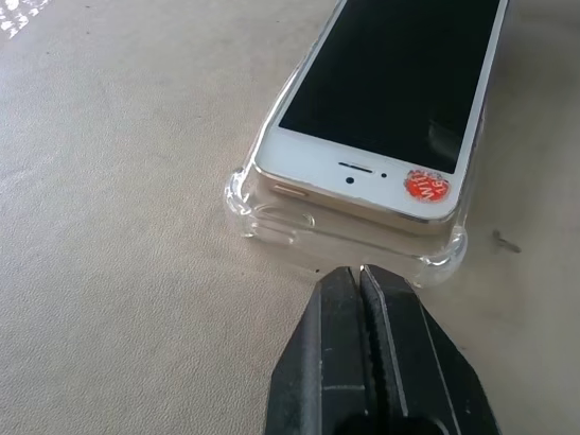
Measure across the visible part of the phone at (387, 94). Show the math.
Actual span ≈ 5.4 cm
Endpoints: (297, 69), (480, 121)
Span in the image = √((480 - 297)² + (121 - 69)²) = 190 px
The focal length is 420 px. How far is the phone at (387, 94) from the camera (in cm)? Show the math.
Distance = focal length · actual span / span in the image = 420 · 5.4 / 190 = 11.9 cm
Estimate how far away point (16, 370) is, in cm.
9.5
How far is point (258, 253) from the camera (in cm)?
11.0
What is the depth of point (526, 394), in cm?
9.4
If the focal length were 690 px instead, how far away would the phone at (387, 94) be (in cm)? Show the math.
Distance = focal length · actual span / span in the image = 690 · 5.4 / 190 = 19.6 cm
